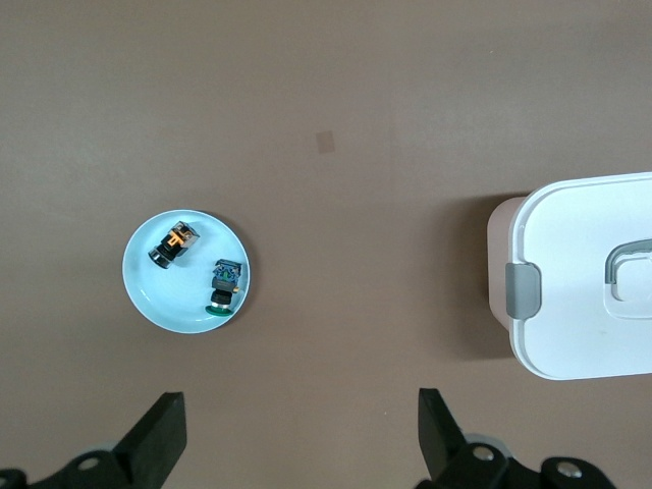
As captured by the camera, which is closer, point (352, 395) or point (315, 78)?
point (315, 78)

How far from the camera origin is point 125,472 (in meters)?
0.106

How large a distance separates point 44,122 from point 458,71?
591 mm

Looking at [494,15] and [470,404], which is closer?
[494,15]

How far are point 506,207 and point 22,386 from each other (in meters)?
0.769

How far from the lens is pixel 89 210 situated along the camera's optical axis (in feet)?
1.887

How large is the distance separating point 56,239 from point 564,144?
760 millimetres

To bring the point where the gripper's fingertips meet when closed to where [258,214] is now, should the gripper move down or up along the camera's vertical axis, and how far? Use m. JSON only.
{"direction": "up", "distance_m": 0.113}

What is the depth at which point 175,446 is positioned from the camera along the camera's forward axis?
14.1cm

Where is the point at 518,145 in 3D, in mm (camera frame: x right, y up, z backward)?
(274, 151, -569)

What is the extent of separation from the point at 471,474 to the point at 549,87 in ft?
2.006

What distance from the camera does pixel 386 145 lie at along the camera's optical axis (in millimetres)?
567

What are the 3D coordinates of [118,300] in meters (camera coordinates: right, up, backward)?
(-0.319, -0.078, -0.595)

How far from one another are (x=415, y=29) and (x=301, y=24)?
158 mm

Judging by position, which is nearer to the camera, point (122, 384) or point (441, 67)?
point (441, 67)

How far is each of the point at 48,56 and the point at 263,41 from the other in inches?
11.75

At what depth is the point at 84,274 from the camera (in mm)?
589

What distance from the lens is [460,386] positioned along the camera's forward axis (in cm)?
62.3

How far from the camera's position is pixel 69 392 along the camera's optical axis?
0.616m

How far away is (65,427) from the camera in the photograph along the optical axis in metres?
0.624

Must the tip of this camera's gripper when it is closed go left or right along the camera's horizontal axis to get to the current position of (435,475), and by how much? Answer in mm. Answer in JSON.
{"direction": "right", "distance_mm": 41}

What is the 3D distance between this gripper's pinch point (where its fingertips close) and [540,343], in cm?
39.3

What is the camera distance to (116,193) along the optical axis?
0.572m

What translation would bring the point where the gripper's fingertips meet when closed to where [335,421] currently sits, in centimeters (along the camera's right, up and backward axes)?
(2.1, -21.3, -46.5)

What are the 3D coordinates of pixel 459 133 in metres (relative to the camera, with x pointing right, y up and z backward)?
(0.188, 0.165, -0.566)
